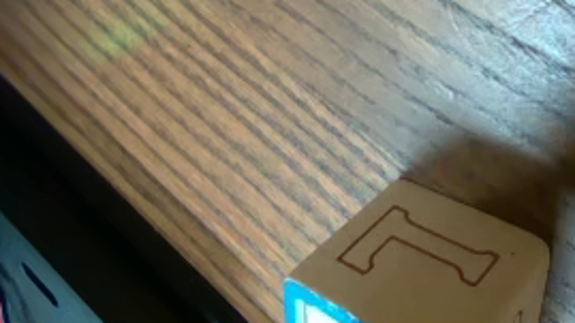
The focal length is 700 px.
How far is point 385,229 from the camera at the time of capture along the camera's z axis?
11.1 cm

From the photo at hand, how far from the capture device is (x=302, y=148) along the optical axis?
0.451 ft

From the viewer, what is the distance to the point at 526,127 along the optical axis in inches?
3.87

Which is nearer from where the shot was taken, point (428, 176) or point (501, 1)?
point (501, 1)

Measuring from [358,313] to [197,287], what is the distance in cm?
10.1

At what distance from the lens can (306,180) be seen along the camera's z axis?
14.2 centimetres

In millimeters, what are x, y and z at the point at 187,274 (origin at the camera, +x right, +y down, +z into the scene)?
(-27, 30, 194)

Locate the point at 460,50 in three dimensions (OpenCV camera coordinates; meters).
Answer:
(0.026, -0.016, 0.100)

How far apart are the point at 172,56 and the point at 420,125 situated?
2.52 inches

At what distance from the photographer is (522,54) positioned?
0.305 feet

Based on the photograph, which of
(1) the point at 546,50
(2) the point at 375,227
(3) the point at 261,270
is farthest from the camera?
(3) the point at 261,270

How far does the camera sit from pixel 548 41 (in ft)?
0.293

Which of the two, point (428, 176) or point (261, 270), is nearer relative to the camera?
point (428, 176)

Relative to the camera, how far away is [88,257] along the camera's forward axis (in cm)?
18.8

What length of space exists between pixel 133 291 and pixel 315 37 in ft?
0.316

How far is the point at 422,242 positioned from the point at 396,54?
0.098 feet

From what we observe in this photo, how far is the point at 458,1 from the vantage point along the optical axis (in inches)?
3.77

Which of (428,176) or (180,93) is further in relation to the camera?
(180,93)

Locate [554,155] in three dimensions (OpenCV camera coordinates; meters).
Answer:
(0.039, -0.001, 0.097)

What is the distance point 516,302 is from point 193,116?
0.086m

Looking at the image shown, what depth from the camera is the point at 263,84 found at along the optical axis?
136 mm

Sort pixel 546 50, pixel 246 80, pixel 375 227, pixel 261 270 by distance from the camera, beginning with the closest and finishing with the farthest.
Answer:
1. pixel 546 50
2. pixel 375 227
3. pixel 246 80
4. pixel 261 270

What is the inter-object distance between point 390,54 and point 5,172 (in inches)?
5.15
